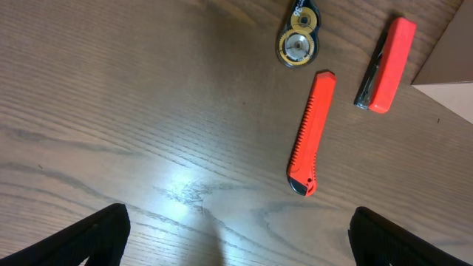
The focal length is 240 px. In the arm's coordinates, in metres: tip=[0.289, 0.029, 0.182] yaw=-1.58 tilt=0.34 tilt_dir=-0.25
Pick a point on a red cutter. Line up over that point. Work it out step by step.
Red cutter: at (301, 170)
Going straight down, the gripper lands at: (223, 141)
Gap right in the picture ~ 0.090 m
Gap up in the picture ~ -0.032 m
Picture right, in the arm's axes = (cos(yaw), sin(yaw)) = (cos(-1.58), sin(-1.58)) = (-0.009, -1.000)
Picture up, in the arm's axes = (-sin(yaw), cos(yaw)) = (1.000, -0.009)
Move = gap right * picture right + gap up * picture up = 0.090 * (-0.009, -1.000) + (-0.032) * (1.000, -0.009) = (-0.033, -0.090) m
Target = tip + move = (0.289, 0.029) + (-0.033, -0.090) = (0.256, -0.061) m
Distance to move = sqrt((-0.033)**2 + (-0.090)**2) = 0.096 m
Already lined up (within 0.02 m)? 0.096 >= 0.02, so no
